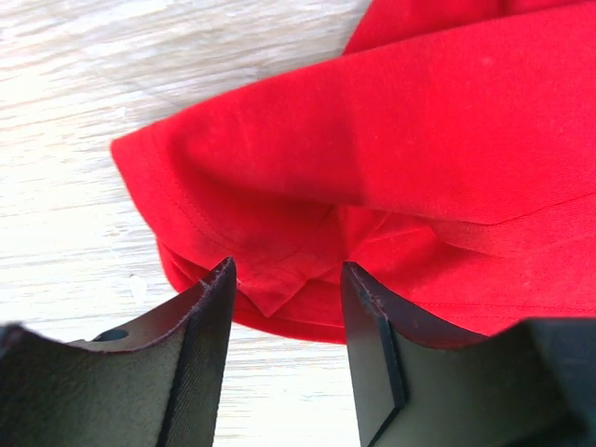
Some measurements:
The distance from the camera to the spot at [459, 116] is 12.3 cm.
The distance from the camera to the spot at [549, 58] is 11.9 cm.
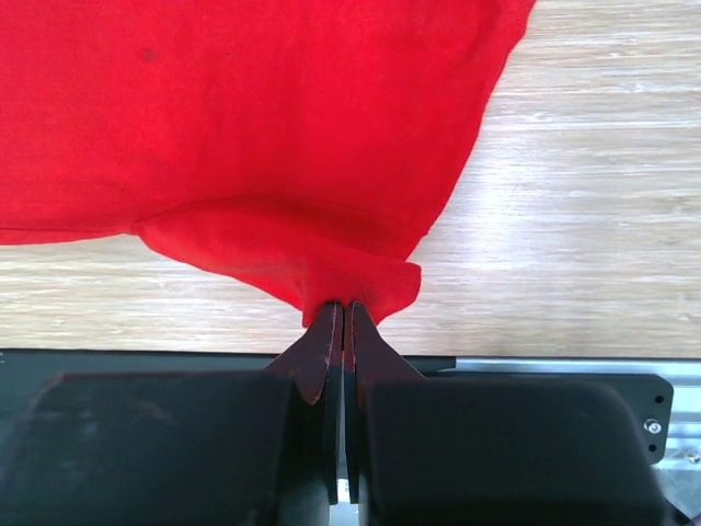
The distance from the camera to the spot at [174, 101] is 29.6 cm.
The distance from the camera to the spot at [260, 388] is 3.5 cm.
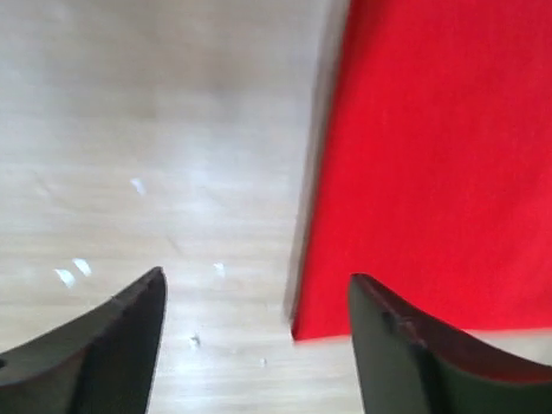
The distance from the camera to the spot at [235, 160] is 20.4 cm.
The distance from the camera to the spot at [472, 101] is 20.6 cm.
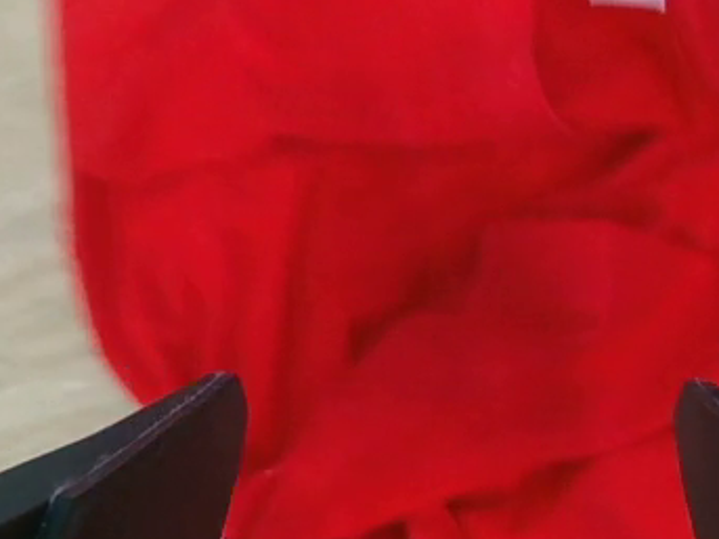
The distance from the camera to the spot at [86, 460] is 10.5 cm.
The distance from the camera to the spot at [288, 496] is 28.4 cm.
